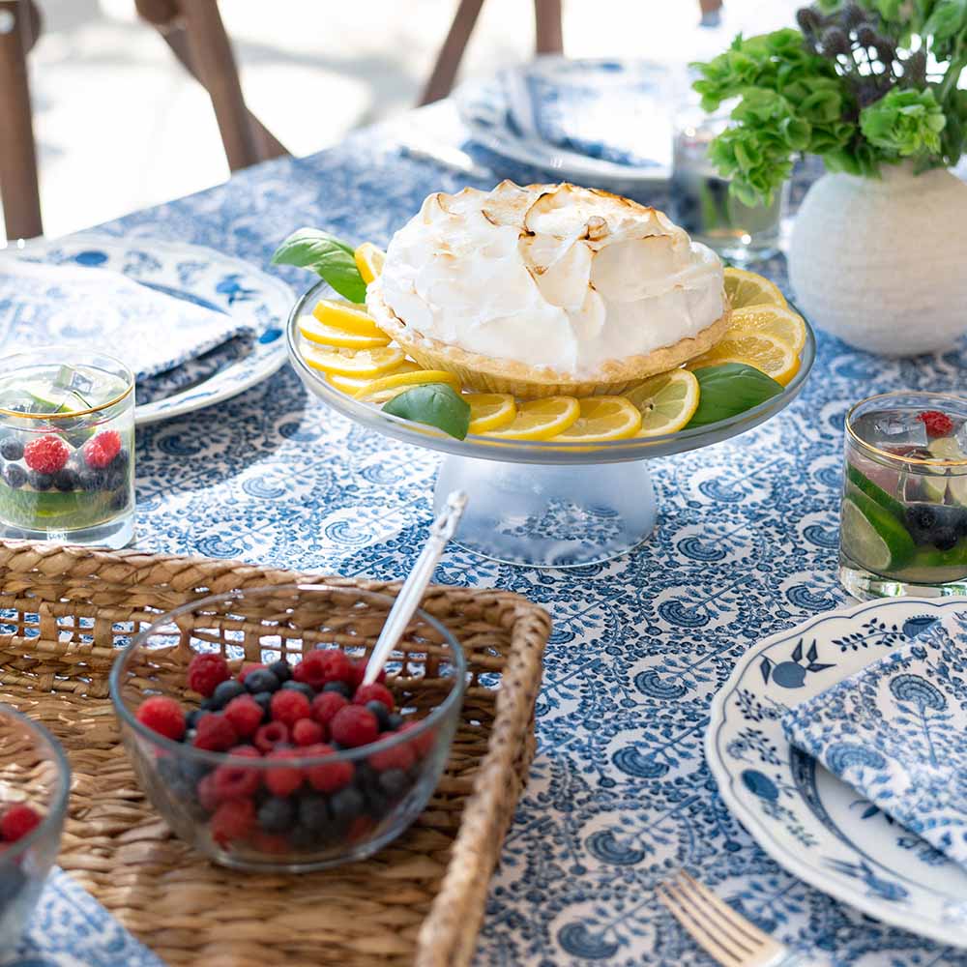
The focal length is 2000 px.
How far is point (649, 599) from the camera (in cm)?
116.9
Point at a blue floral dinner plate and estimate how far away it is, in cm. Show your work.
Position in the image: (195, 289)
Opposite edges: (39, 239), (282, 363)
Size in the image = sqrt((282 - 39)^2 + (363 - 239)^2) = 273 px
Actual size ≈ 20.3 cm
Distance from the camera = focal length * actual size / size in the image = 2000 * 20.3 / 273 = 148.7 cm
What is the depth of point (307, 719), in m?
0.928
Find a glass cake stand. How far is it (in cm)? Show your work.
Position in the image: (542, 476)
Opposite edges: (302, 379), (770, 418)
Size in the image = sqrt((770 - 302)^2 + (418 - 379)^2) = 470 px
Actual size ≈ 28.2 cm
Distance from the camera = focal length * actual size / size in the image = 2000 * 28.2 / 470 = 120.0 cm
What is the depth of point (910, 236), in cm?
138.9
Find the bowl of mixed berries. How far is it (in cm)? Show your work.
Position in the image: (288, 724)
Opposite edges: (120, 721), (454, 724)
Size in the image = sqrt((454 - 120)^2 + (724 - 721)^2) = 334 px
Actual size ≈ 15.6 cm
Distance from the camera = focal length * actual size / size in the image = 2000 * 15.6 / 334 = 93.4 cm
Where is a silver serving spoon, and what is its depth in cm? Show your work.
Position in the image: (415, 583)
Opposite edges: (365, 684), (461, 490)
Size in the image = sqrt((461 - 365)^2 + (684 - 490)^2) = 216 px
Actual size ≈ 10.6 cm
Distance from the camera = focal length * actual size / size in the image = 2000 * 10.6 / 216 = 98.1 cm
